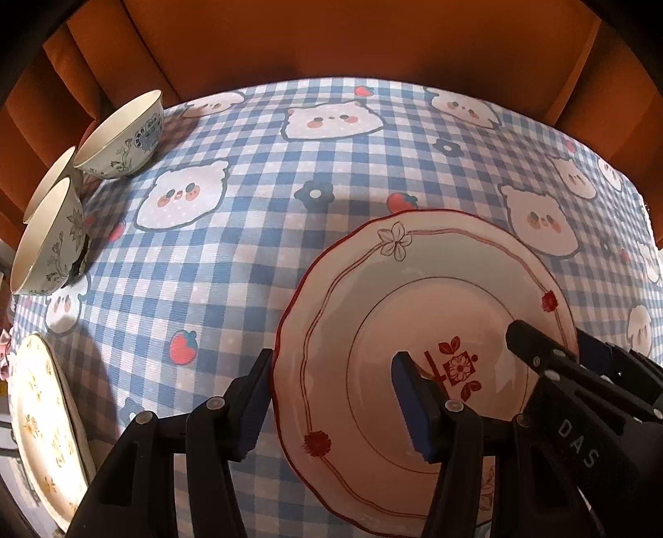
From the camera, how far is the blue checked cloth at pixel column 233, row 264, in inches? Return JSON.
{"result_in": 6.3}
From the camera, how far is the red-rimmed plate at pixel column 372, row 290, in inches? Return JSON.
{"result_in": 5.2}
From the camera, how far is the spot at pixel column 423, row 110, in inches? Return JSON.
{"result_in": 9.1}
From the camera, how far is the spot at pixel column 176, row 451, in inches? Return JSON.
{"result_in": 2.4}
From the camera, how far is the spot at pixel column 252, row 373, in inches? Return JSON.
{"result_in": 3.7}
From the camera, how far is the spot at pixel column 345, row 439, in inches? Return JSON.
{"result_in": 4.1}
